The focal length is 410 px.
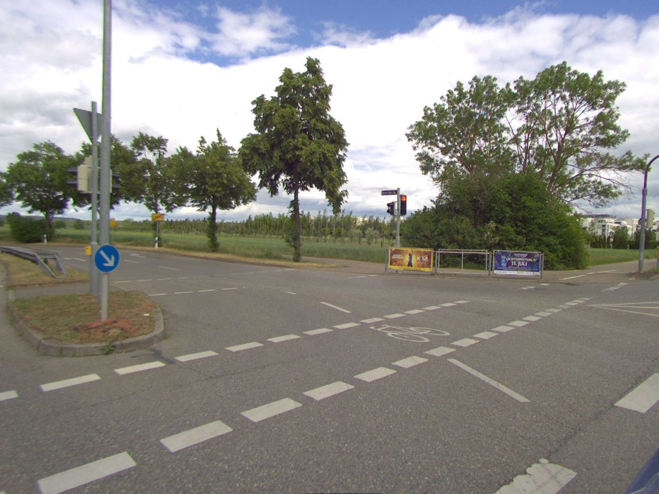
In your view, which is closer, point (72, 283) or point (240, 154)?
point (72, 283)

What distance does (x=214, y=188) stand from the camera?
27661 millimetres

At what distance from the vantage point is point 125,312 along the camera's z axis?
23.7 ft

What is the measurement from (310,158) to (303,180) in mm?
2701

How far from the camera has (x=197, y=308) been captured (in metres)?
8.85

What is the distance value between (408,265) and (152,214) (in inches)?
1036

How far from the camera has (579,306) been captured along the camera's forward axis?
922cm

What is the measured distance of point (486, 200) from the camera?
22.7 meters

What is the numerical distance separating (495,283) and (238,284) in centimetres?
866

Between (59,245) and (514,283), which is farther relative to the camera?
(59,245)

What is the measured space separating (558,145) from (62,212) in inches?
2089

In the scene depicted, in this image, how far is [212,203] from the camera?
98.3 feet

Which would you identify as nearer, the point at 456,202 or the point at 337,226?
the point at 456,202

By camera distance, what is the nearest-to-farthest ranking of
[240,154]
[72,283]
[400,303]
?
[400,303]
[72,283]
[240,154]

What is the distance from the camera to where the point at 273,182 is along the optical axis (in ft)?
83.6

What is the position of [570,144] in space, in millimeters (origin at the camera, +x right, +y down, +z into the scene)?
(16015, -6551, 26478)

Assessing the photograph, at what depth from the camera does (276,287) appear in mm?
12692

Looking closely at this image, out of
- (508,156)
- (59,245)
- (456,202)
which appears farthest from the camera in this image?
(59,245)

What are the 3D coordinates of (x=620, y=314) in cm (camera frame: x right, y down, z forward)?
(607, 136, 831)

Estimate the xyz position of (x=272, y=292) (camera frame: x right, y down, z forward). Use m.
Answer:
(-1.58, 1.21, 11.39)

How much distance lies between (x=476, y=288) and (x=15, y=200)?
56581mm

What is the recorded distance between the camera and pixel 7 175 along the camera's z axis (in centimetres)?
4862

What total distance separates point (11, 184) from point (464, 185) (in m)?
50.9
